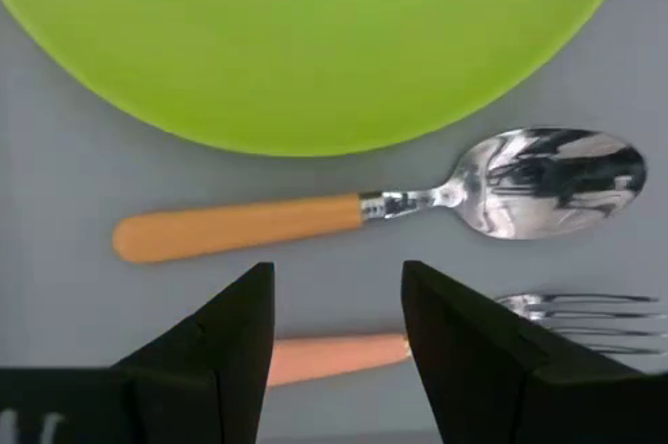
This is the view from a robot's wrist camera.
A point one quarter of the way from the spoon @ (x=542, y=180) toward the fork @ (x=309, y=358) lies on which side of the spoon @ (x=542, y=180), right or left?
left

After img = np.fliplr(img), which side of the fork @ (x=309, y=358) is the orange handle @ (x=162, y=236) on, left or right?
right

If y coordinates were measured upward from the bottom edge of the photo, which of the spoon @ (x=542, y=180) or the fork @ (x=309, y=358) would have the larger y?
the spoon

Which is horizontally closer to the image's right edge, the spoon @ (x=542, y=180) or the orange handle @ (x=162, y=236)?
the spoon

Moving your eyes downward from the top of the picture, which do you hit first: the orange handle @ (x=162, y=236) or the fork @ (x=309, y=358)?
the orange handle

